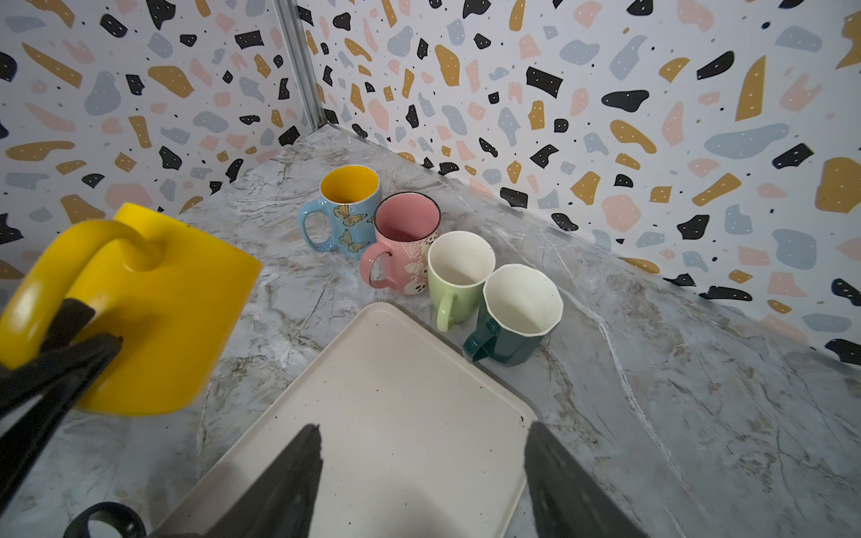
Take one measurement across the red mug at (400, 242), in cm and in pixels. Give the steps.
Physical size ≈ 12.8 cm
Opposite edges: (391, 287), (412, 192)
Size in pixels = sqrt((412 - 391)^2 + (287 - 192)^2) = 97 px
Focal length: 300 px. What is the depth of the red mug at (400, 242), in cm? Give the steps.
Depth = focal length * physical size / size in pixels = 300 * 12.8 / 97 = 39.6 cm
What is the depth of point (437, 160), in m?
0.64
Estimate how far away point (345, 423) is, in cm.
35.3
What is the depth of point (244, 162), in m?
0.69
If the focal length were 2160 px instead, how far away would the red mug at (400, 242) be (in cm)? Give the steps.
Depth = focal length * physical size / size in pixels = 2160 * 12.8 / 97 = 285.0 cm
